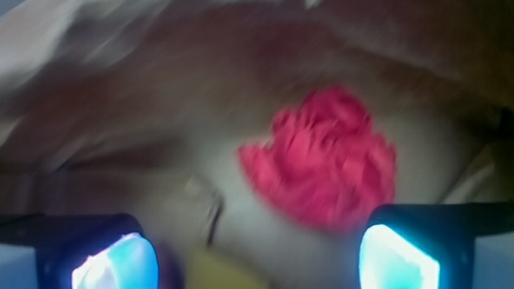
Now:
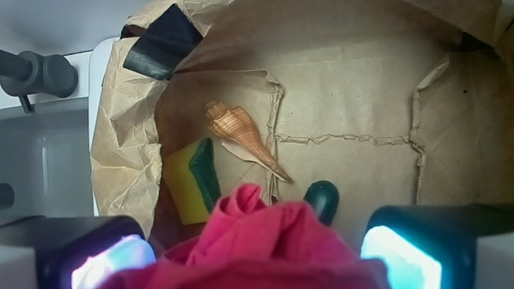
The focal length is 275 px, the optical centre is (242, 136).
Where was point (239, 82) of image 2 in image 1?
[155, 187]
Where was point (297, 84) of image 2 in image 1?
[243, 192]
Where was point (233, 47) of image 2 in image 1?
[148, 133]
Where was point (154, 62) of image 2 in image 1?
out of view
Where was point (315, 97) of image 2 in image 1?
[274, 214]
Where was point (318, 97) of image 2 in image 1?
[278, 214]
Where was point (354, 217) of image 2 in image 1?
out of view
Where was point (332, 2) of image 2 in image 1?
[292, 67]
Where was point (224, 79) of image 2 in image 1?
[134, 181]
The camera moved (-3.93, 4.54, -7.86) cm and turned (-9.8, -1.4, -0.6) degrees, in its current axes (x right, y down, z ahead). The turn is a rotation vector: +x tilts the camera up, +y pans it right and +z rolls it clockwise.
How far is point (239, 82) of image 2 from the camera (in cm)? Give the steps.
In image 1: (155, 187)
Lens distortion: small
With the camera's turn undone = (155, 187) rotated by (9.8, 1.4, 0.6) degrees = (163, 138)
Parallax in x = 163 - 239 = -76 px
Pixels from centre = 163 - 242 = -79 px
Depth = (focal length * move right - pixels from centre * move ahead) / parallax = (275 * (-3.93) - (-79) * (-7.86)) / (-76) = (-1080.75 - 620.94) / (-76) = -1701.69 / (-76) = 22.4 cm
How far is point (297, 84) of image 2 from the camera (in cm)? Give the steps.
In image 1: (243, 192)
Lens distortion: small
With the camera's turn undone = (243, 192) rotated by (9.8, 1.4, 0.6) degrees = (249, 144)
Parallax in y = 144 - 84 = 60 px
Pixels from centre = 144 - 136 = 8 px
Depth = (focal length * move down - pixels from centre * move ahead) / parallax = (275 * 4.54 - 8 * (-7.86)) / 60 = (1248.5 - (-62.88)) / 60 = 1311.38 / 60 = 21.9 cm
